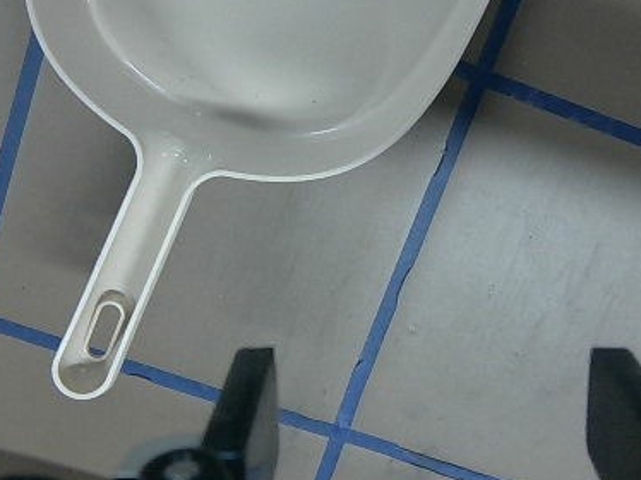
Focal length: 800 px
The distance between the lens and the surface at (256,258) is 48cm.
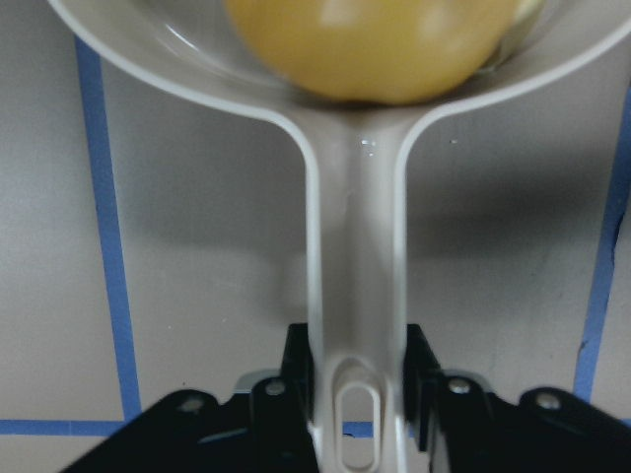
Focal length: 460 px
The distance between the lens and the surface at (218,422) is 10cm.
